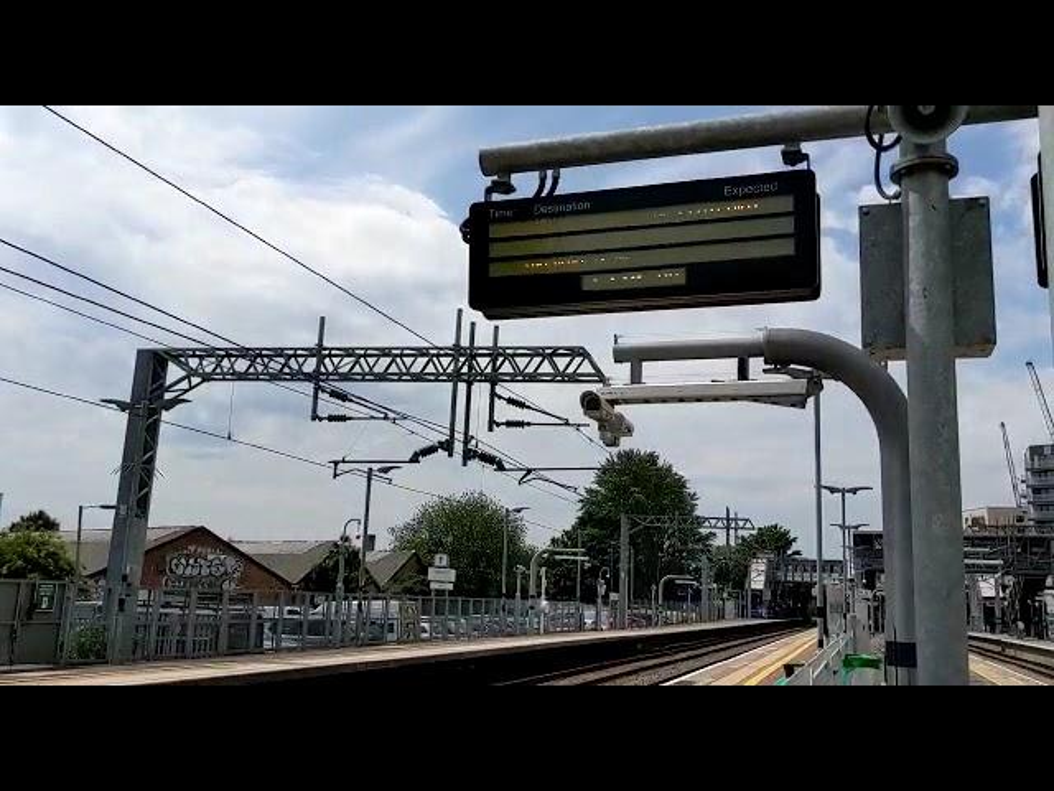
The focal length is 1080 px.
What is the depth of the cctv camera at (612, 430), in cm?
863.3
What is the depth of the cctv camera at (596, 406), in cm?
701.6
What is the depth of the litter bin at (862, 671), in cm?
686.5
